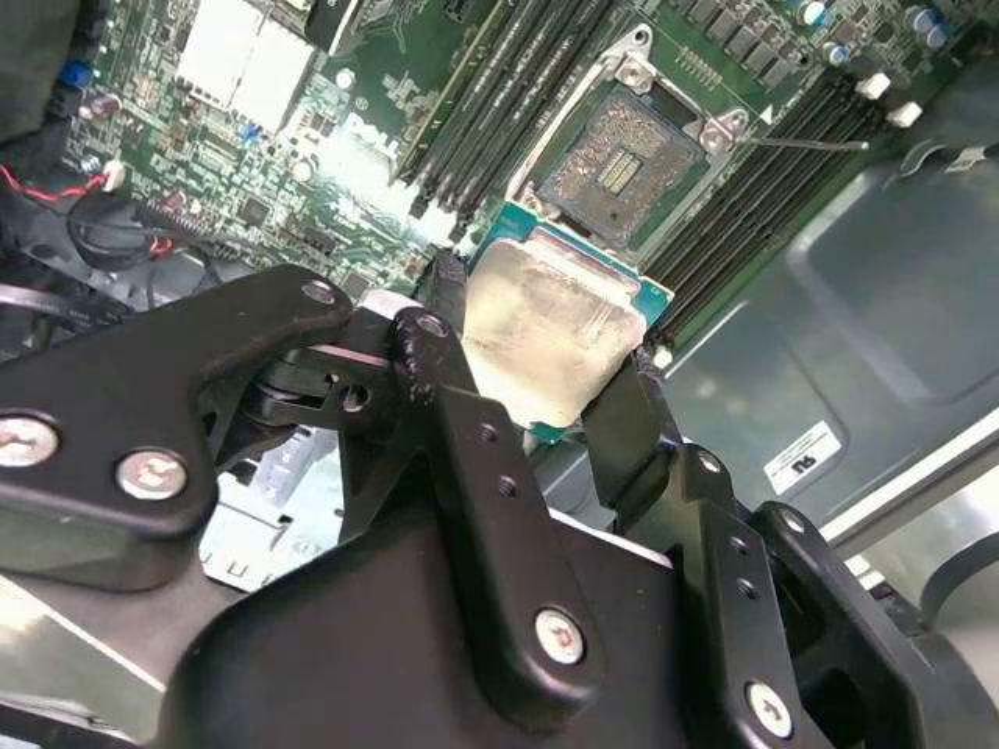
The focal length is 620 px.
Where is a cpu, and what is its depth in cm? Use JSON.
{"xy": [547, 328], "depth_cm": 14.3}
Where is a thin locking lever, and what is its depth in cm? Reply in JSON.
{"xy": [812, 144], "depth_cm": 26.8}
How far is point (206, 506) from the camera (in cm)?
6.1
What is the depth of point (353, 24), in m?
0.188
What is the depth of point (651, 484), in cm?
12.2
